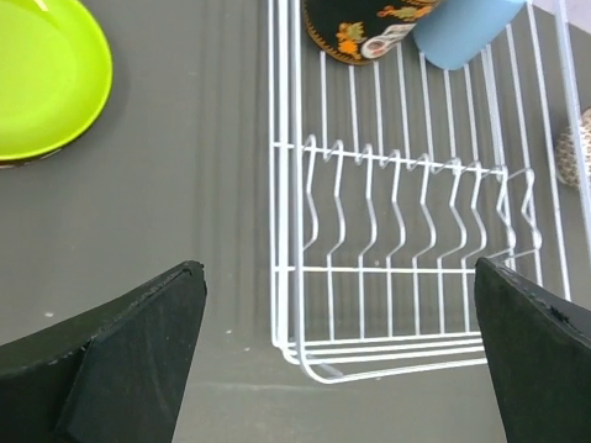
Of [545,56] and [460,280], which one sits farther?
[545,56]

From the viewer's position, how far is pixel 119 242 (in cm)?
37.9

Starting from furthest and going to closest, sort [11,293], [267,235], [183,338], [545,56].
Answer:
[545,56] > [267,235] > [11,293] > [183,338]

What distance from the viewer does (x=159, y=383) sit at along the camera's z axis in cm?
11.7

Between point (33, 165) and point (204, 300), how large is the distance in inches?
10.88

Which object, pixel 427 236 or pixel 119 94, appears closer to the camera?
pixel 119 94

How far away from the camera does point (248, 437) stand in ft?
1.281

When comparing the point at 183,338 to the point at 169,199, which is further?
the point at 169,199

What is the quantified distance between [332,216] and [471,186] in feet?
0.591

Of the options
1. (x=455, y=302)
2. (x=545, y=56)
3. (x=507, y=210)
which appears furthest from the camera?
(x=545, y=56)

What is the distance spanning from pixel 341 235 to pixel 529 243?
25.1cm

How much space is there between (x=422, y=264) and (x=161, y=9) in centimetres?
34.0

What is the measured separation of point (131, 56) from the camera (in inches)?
16.01

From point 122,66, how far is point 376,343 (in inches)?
12.90

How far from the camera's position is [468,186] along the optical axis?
522 millimetres

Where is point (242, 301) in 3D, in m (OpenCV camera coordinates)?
(-0.043, 0.067, 0.407)

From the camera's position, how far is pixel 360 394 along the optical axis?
433mm

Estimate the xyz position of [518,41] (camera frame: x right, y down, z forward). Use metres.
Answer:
(0.296, -0.239, 0.609)

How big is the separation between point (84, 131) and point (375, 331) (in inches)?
11.79

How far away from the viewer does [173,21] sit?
42.6cm

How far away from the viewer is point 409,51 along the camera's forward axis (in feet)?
1.703

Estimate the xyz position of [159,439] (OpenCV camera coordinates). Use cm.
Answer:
(-3.2, 5.2, 11.8)

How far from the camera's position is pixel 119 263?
1.236 feet
